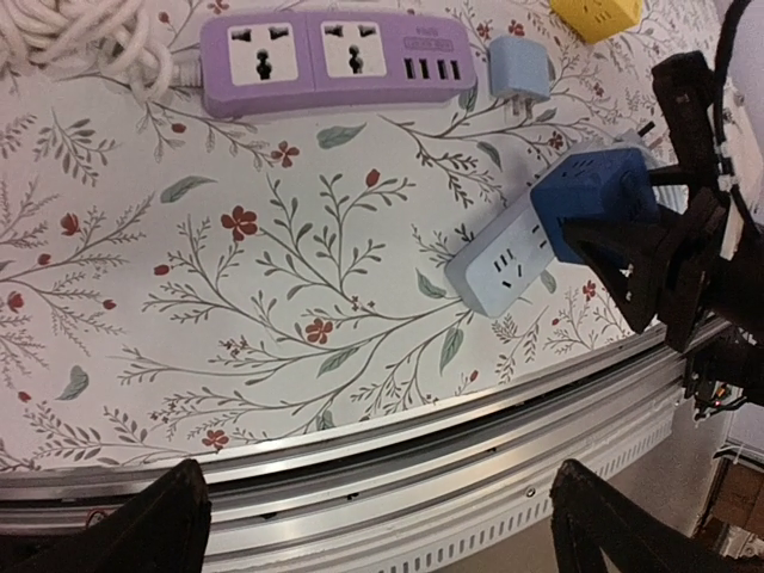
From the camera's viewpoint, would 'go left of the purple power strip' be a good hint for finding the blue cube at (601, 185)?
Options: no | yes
no

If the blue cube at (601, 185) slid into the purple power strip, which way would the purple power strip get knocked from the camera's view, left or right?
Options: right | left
left

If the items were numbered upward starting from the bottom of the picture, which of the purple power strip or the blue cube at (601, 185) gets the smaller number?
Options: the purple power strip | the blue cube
the blue cube

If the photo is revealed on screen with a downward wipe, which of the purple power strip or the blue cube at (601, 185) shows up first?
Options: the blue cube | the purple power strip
the purple power strip

